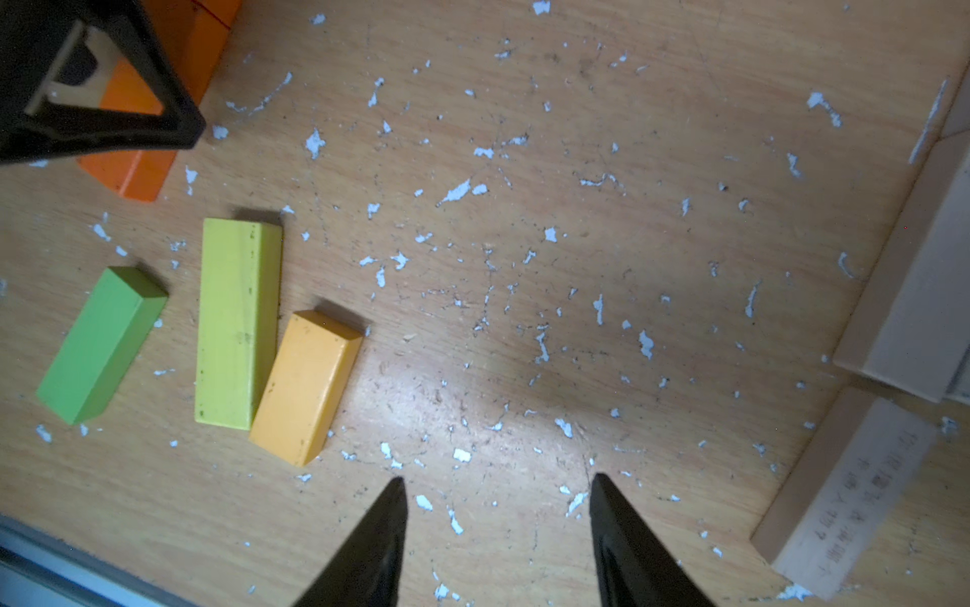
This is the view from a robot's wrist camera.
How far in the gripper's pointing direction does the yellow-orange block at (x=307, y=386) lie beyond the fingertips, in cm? 5.6 cm.
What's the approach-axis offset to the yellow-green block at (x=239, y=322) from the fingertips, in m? 0.070 m.
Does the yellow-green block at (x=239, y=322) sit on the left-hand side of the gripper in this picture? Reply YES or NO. YES.
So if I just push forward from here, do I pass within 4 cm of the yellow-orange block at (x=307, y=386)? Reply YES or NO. NO.
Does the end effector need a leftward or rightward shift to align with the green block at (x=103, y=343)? Left.
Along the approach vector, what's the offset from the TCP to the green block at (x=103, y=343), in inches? 3.0 in.
